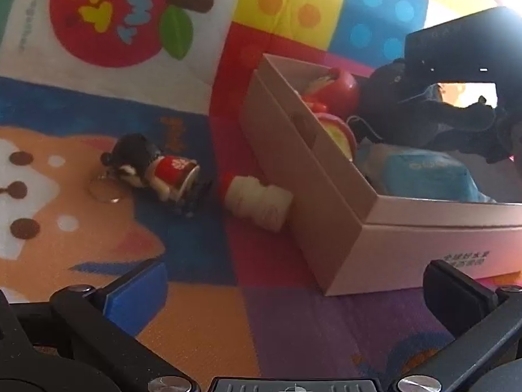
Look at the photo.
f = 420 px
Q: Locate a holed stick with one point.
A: no holed stick visible
Q: Is there a pale bottle-shaped toy in this image?
A: yep
Q: Where in the image do you see the small hard-looking figurine, and how far from the camera (in centimetres)?
A: <157, 173>, 23.7 cm
Q: Give a pixel on the blue packet, and its distance along the optical axis in centimetres.
A: <423, 175>, 27.3 cm
